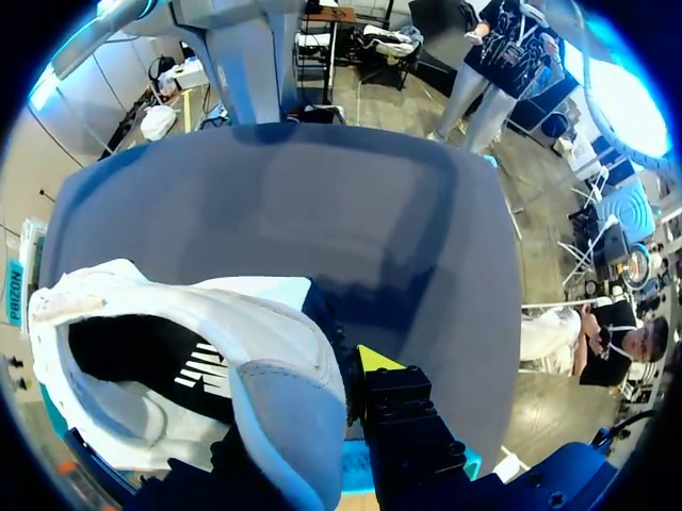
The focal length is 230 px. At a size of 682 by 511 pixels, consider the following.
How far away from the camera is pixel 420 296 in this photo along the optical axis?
38.0 cm

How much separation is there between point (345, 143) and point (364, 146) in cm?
4.2

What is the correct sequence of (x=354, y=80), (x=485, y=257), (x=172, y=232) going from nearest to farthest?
(x=172, y=232) < (x=485, y=257) < (x=354, y=80)

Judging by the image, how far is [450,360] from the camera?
358mm

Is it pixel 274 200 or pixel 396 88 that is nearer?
pixel 274 200

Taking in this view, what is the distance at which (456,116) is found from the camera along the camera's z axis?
1.280 m

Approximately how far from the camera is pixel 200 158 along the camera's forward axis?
397 millimetres

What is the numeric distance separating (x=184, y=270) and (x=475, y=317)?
567 millimetres

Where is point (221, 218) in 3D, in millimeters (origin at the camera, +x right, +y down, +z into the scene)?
(-219, -78, 372)

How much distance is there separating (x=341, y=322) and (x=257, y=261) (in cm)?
17.3

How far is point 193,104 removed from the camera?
4.416 ft

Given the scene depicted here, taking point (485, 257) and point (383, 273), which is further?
point (485, 257)

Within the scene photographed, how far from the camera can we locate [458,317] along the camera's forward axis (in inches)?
14.93

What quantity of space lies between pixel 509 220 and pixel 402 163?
0.323 m

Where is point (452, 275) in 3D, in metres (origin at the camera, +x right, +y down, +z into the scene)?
(0.218, 0.028, 0.397)

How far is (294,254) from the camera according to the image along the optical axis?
373 mm

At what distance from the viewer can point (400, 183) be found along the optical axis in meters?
0.429

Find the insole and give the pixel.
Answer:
(160,367)
